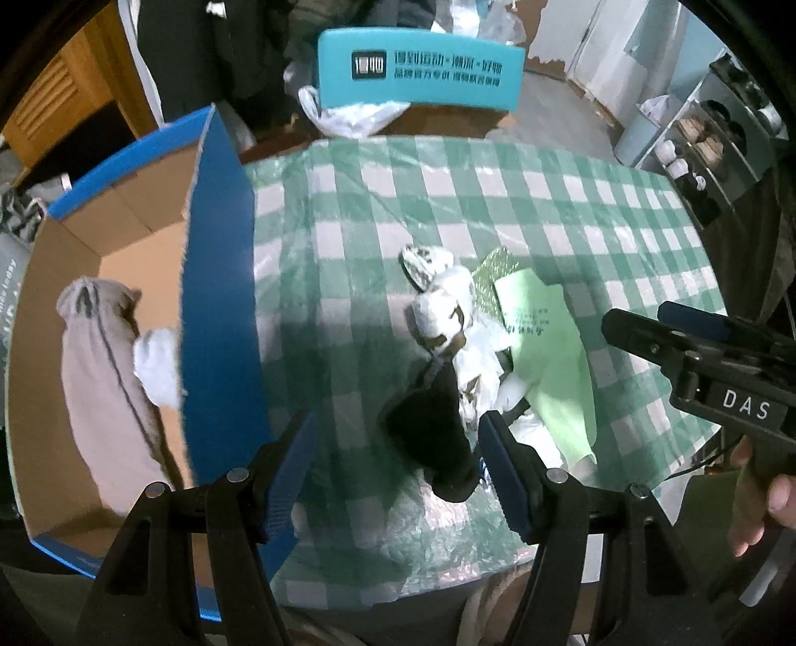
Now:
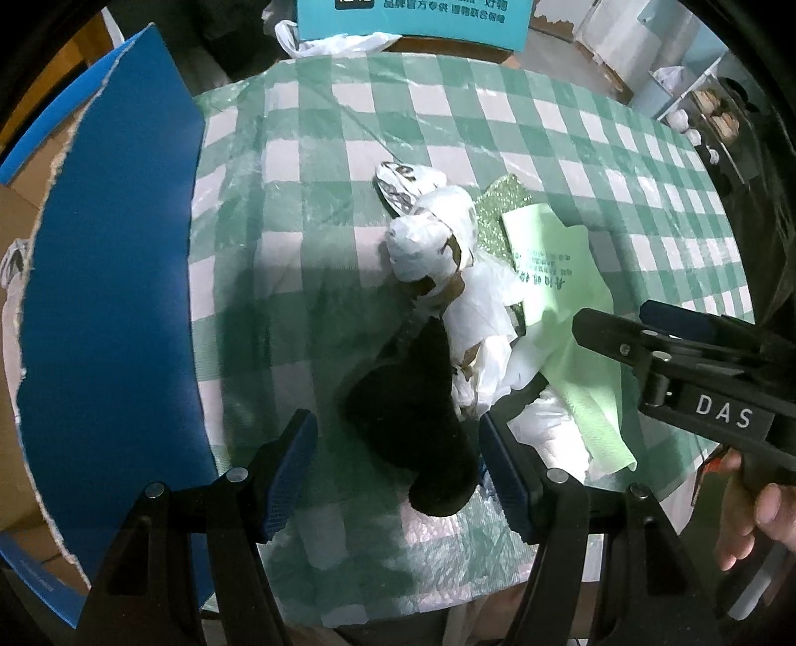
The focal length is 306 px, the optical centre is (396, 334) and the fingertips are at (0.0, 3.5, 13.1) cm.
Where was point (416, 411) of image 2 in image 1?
[435, 425]
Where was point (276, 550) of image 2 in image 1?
[327, 538]
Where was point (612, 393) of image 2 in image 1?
[581, 411]
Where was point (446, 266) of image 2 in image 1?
[454, 326]
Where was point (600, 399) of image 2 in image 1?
[570, 416]
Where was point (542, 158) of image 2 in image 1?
[529, 226]
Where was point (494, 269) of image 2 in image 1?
[488, 325]
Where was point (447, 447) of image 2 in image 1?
[457, 450]
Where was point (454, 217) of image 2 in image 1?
[459, 291]
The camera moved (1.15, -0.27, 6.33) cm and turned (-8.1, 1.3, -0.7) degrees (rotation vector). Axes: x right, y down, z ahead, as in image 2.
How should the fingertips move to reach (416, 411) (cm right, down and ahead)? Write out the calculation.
In image 1: (435, 425)
Lens distortion: too large to triangulate
Depth by eye: about 12.0 cm
Right of the camera = (x - centre x) * depth / focal length = (416 - 396) * 12.0 / 306 = 0.8 cm
Down from the camera = (y - centre y) * depth / focal length = (411 - 334) * 12.0 / 306 = 3.0 cm
Offset = (right, down, depth) - fingertips = (0.8, 3.0, 12.0) - (0.0, 3.5, 13.1) = (0.8, -0.5, -1.1) cm
Between the fingers? yes
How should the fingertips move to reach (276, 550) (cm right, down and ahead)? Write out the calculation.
In image 1: (327, 538)
Lens distortion: too large to triangulate
Depth by eye: about 12.4 cm
Right of the camera: about -6.4 cm
Down from the camera: about 11.6 cm
Offset = (right, down, depth) - fingertips = (-6.4, 11.6, 12.4) - (0.0, 3.5, 13.1) = (-6.4, 8.1, -0.7) cm
Between the fingers? no
